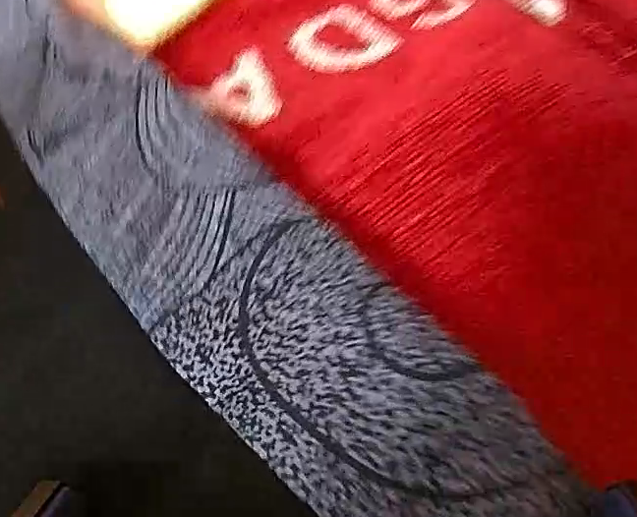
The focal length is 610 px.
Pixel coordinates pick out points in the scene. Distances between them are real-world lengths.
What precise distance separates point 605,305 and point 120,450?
106 mm

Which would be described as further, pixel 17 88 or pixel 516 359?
pixel 17 88

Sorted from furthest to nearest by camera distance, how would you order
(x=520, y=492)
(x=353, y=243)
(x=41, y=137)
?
1. (x=41, y=137)
2. (x=353, y=243)
3. (x=520, y=492)

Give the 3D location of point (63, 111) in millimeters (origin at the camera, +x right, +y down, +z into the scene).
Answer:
(-74, -44, 162)

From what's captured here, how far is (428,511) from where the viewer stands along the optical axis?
0.103 m

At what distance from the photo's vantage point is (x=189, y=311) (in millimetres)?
127

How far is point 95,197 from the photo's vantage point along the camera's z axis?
14.6 centimetres

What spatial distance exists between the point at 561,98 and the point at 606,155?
0.019 meters

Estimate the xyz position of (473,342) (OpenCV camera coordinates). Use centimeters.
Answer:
(3.1, 1.7, 11.7)

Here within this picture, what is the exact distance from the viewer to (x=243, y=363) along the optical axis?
120mm

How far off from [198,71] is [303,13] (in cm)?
3.6

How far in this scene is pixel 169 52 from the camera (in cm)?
17.6

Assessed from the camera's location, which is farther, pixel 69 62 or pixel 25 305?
pixel 69 62

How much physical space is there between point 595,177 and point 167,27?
0.135m

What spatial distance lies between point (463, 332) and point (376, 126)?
5.6 centimetres

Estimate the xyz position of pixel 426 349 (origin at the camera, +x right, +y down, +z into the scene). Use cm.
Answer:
(2.1, 1.8, 11.6)

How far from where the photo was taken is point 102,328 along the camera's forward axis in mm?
131

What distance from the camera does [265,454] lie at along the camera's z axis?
113 mm

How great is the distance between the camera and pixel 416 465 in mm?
107

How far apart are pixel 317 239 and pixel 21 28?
0.142 meters

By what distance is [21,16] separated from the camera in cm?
18.7

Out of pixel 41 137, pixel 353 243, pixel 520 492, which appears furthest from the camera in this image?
pixel 41 137

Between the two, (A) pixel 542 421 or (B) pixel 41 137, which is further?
(B) pixel 41 137
